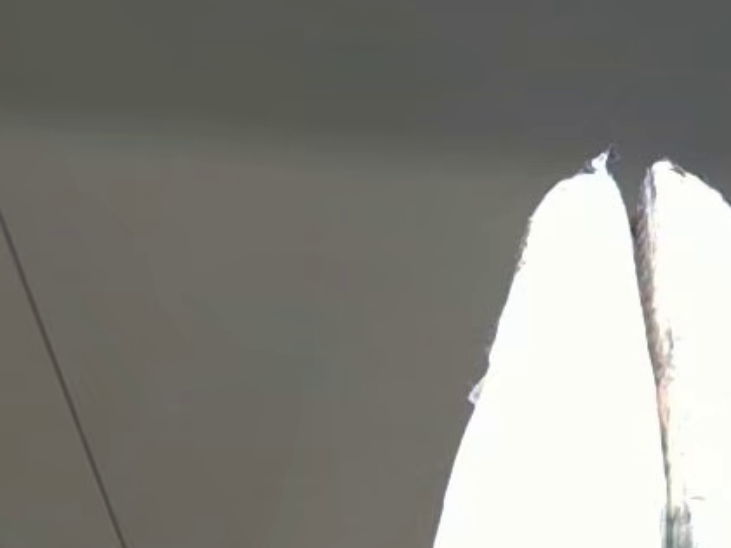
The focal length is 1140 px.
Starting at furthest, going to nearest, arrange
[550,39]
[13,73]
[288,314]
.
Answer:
[288,314] > [13,73] > [550,39]

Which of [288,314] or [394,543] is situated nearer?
[288,314]

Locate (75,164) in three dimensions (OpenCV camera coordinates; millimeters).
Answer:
(-93, -36, 389)

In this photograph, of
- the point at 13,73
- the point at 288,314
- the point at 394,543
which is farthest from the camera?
the point at 394,543

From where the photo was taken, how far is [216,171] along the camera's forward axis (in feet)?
1.250

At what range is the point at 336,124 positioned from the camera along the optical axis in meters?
0.358

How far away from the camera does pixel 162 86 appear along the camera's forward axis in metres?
0.360

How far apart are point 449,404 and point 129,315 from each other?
0.416 feet

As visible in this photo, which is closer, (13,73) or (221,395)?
(13,73)

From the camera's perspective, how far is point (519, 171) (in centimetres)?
35.9

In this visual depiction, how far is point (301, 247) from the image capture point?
1.310 feet

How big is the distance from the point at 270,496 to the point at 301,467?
0.031m

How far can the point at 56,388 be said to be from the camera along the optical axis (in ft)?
1.568

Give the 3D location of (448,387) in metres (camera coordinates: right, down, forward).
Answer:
(0.034, 0.045, 0.442)

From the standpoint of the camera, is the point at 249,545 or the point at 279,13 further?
the point at 249,545

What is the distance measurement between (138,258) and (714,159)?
8.02 inches

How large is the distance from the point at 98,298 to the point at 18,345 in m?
0.048

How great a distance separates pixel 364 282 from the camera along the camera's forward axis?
40.5cm

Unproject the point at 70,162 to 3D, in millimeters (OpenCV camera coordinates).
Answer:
(-95, -36, 388)

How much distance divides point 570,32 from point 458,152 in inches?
2.21

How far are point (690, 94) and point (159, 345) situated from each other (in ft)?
0.744

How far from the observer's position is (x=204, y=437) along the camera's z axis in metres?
0.489

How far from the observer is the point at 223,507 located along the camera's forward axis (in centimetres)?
52.5
